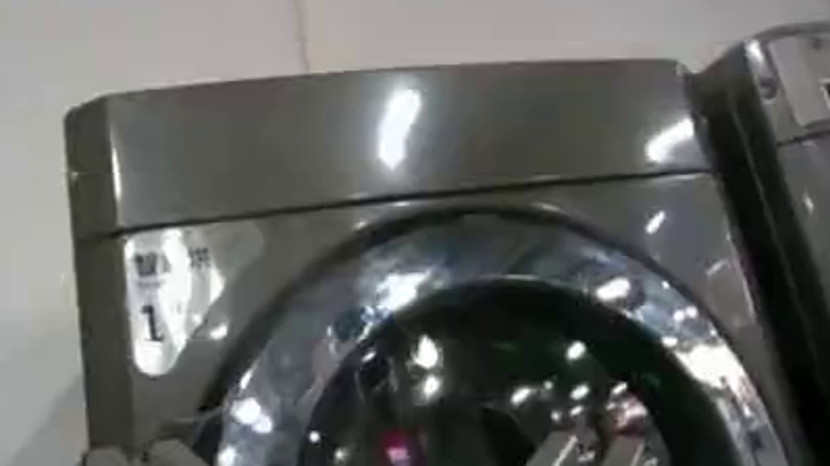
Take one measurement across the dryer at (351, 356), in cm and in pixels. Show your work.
True size: about 67.2 cm
Edge pixels: (83, 361), (766, 349)
Apparent size = sqrt((766 - 83)^2 + (361 - 349)^2) = 683 px
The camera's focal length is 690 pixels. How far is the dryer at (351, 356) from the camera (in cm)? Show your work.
Distance from the camera = focal length * true size / apparent size = 690 * 67.2 / 683 = 67.9 cm
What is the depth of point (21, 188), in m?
1.284
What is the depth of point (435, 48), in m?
1.553
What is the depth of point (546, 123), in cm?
69.6
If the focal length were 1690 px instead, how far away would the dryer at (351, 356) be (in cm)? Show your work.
Distance from the camera = focal length * true size / apparent size = 1690 * 67.2 / 683 = 166.3 cm
